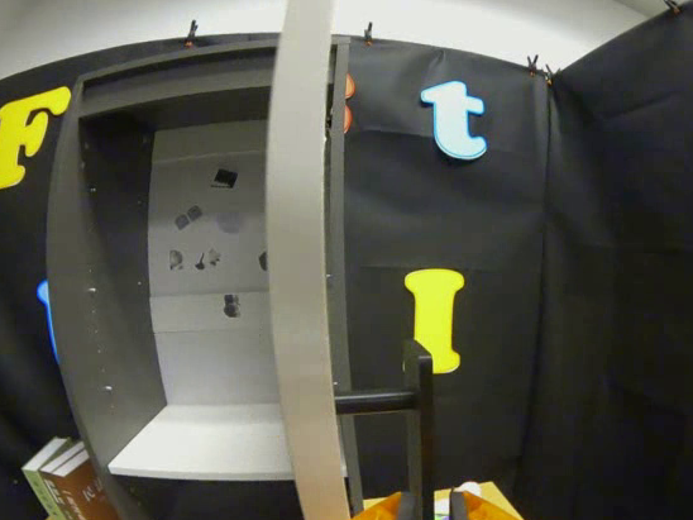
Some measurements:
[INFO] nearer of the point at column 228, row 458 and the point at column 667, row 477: The point at column 228, row 458
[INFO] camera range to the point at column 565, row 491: 100.1 centimeters
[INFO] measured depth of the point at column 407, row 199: 111.8 centimeters
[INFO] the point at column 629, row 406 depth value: 81.8 centimeters
